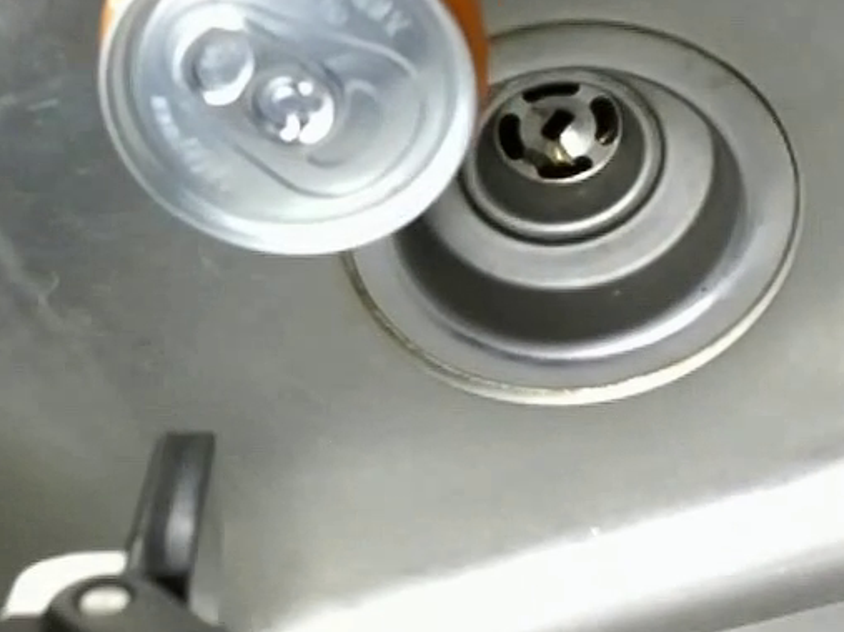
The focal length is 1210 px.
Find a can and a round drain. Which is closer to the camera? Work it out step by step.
Can: pixel (293, 44), depth ≈ 16.6 cm
Round drain: pixel (590, 263), depth ≈ 34.2 cm
Depths: 16.6 < 34.2
Closer: can
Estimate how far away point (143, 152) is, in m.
0.18
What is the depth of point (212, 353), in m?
0.34
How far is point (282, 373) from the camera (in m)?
0.35
